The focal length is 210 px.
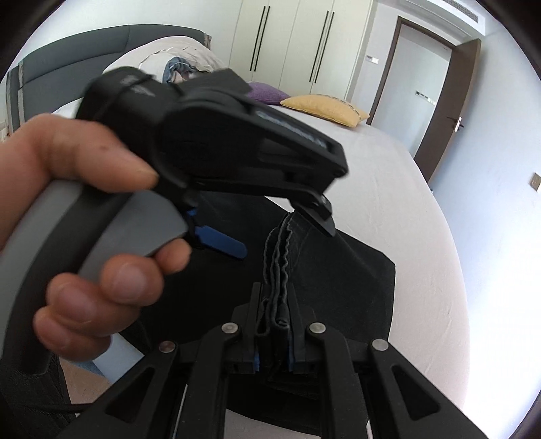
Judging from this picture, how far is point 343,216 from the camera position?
35.3cm

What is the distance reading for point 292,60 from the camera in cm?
196.5

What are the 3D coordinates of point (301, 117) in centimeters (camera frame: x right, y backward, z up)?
(15.1, -88.9, 56.1)

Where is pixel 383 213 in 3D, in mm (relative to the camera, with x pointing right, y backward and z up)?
(243, -393, 42)

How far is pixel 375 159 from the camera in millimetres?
644

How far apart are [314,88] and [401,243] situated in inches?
103.19

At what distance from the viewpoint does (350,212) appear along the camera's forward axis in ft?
1.208

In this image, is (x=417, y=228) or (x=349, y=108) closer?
(x=417, y=228)

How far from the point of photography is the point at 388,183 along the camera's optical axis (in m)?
0.512

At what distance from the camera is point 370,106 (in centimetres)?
228.5

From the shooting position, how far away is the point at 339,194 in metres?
0.406

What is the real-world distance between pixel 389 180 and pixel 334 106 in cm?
66.9

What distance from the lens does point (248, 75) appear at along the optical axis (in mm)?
2229

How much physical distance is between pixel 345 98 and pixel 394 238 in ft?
8.298

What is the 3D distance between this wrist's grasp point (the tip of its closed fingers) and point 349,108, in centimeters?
118.2

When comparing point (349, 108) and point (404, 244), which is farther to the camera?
point (349, 108)

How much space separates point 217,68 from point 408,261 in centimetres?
125.0

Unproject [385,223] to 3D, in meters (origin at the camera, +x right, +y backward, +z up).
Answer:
(0.231, -0.369, 0.020)

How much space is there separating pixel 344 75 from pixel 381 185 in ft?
7.732

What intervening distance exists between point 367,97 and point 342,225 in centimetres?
290.3

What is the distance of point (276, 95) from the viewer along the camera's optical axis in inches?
40.43

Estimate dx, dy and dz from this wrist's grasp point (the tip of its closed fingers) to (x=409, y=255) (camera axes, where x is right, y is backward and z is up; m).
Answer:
(0.256, -0.188, -0.005)
